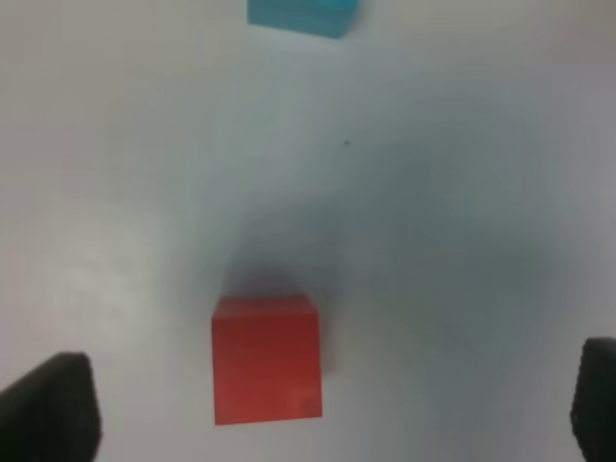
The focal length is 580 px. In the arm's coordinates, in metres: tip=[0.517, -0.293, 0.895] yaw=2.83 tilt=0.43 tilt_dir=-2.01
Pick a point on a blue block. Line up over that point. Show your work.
Blue block: pixel (328, 18)
Going straight down, the gripper lands at: (292, 321)
Error right in the picture ≈ 0.015 m
Error up in the picture ≈ 0.117 m
Picture right, in the arm's axes = (cos(yaw), sin(yaw)) = (cos(2.83), sin(2.83)) = (-0.952, 0.307)
Picture up, in the arm's axes = (-sin(yaw), cos(yaw)) = (-0.307, -0.952)
Move = error right × picture right + error up × picture up = 0.015 × (-0.952, 0.307) + 0.117 × (-0.307, -0.952) = (-0.050, -0.107) m
Target = tip + move = (0.517, -0.293) + (-0.050, -0.107) = (0.467, -0.400) m
Length of the move = √((-0.050)² + (-0.107)²) = 0.118 m
Lined up already (within 0.02 m)? 0.118 ≥ 0.02, so no
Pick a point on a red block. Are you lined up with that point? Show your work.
Red block: pixel (266, 361)
Going straight down, the gripper lands at: (292, 321)
Error right in the picture ≈ -0.009 m
Error up in the picture ≈ -0.014 m
Picture right, in the arm's axes = (cos(yaw), sin(yaw)) = (cos(2.83), sin(2.83)) = (-0.952, 0.307)
Picture up, in the arm's axes = (-sin(yaw), cos(yaw)) = (-0.307, -0.952)
Move = error right × picture right + error up × picture up = -0.009 × (-0.952, 0.307) + (-0.014) × (-0.307, -0.952) = (0.013, 0.011) m
Target = tip + move = (0.517, -0.293) + (0.013, 0.011) = (0.530, -0.282) m
Length of the move = √(0.013² + 0.011²) = 0.017 m
Lined up (within 0.02 m)? 0.017 < 0.02, so yes
